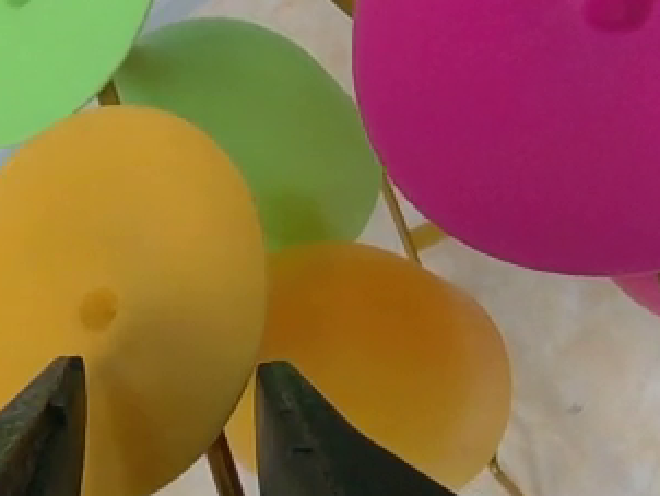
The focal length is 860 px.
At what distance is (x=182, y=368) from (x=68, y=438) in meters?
0.028

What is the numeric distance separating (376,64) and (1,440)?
0.078m

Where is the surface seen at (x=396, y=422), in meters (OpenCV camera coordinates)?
(0.016, 0.044, 0.221)

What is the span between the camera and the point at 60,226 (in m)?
0.158

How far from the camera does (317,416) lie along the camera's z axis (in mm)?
115

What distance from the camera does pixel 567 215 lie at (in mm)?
117

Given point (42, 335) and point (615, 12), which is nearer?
point (615, 12)

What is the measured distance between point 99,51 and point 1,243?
4.3 centimetres

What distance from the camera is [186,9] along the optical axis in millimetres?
591

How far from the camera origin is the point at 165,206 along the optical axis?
0.149m

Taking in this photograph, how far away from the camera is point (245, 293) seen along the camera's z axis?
0.139 m

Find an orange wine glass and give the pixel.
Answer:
(101, 309)

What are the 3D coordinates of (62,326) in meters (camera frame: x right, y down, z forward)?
(-0.050, 0.015, 0.154)

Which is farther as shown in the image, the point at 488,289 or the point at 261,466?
the point at 488,289

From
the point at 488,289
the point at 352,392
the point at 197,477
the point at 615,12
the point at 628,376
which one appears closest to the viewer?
the point at 615,12

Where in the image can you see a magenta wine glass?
(621, 3)

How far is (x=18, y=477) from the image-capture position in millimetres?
93

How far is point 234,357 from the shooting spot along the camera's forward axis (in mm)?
137

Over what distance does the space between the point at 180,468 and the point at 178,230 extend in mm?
40
